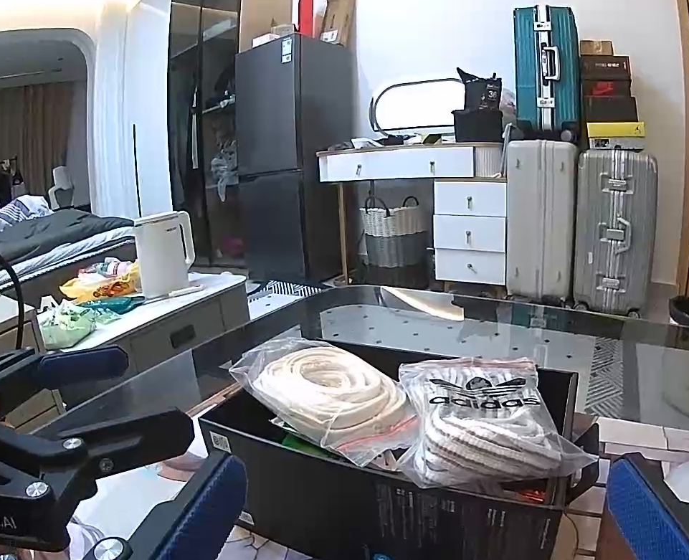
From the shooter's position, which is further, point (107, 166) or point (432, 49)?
point (107, 166)

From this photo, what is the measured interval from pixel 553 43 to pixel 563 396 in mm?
1882

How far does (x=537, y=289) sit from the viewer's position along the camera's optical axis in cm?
182.8

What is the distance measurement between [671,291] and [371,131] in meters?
1.922

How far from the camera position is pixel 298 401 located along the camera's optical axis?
208 mm

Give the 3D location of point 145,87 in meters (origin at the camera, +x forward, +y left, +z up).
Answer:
(3.050, 1.655, 1.558)

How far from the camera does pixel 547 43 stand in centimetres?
156.0

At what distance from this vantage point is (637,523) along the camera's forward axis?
7.0 centimetres

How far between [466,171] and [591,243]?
2.098 ft

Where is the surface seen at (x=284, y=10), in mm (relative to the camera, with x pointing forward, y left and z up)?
(2612, 497, 1854)

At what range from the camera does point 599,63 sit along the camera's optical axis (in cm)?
158.1

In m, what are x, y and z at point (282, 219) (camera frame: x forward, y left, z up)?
(2.502, 0.362, 0.346)

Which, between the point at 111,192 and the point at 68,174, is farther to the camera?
the point at 68,174

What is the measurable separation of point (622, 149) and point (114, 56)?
3.820 meters

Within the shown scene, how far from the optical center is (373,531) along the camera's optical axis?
171mm

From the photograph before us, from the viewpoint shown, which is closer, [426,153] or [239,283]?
[239,283]

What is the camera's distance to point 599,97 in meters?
1.582

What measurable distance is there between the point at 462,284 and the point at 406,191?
691mm

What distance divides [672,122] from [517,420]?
2311 millimetres

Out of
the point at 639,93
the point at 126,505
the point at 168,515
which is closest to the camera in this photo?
the point at 168,515

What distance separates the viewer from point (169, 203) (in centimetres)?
316.3

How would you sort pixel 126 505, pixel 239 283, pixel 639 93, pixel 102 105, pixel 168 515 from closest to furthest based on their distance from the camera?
pixel 168 515, pixel 126 505, pixel 239 283, pixel 639 93, pixel 102 105

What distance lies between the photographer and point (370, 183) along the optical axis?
2.535 meters
